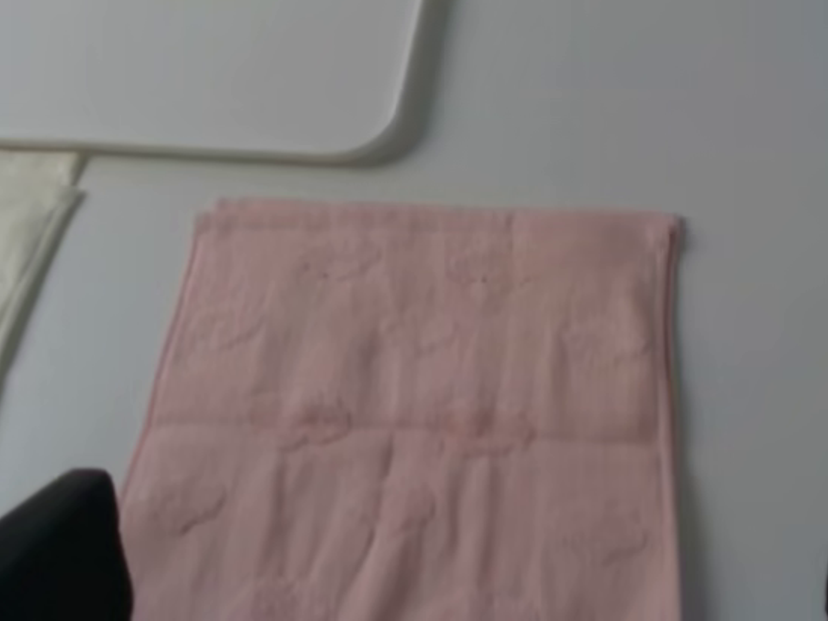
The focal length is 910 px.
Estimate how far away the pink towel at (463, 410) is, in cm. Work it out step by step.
True span ≈ 23.5 cm
Opposite edges: (150, 410), (670, 410)
Apparent span = 670 − 150 = 520 px
Distance = focal length × true span / apparent span = 910 × 23.5 / 520 = 41.1 cm
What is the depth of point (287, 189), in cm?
48.5
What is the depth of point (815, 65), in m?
0.483
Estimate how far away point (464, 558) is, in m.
0.371
